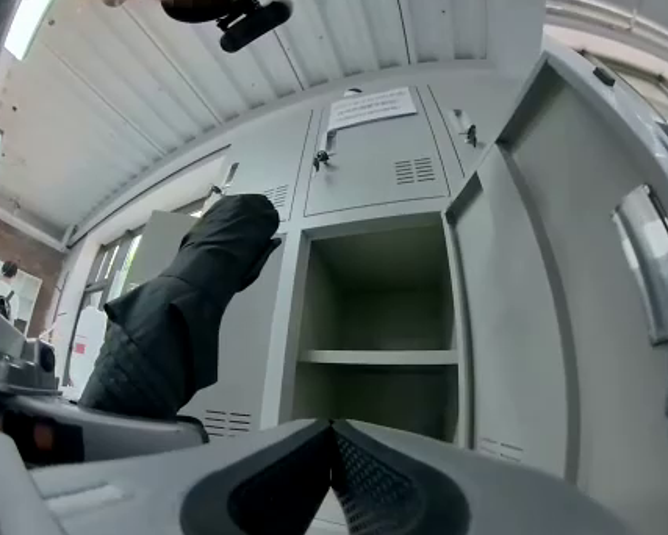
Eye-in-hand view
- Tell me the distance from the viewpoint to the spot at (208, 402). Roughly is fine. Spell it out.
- Twenty-eight centimetres.
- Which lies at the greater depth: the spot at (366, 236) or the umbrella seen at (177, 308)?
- The spot at (366, 236).
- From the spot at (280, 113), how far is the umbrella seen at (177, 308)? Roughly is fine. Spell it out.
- One hundred seventy-five centimetres.
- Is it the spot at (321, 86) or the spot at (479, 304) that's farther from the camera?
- The spot at (321, 86).
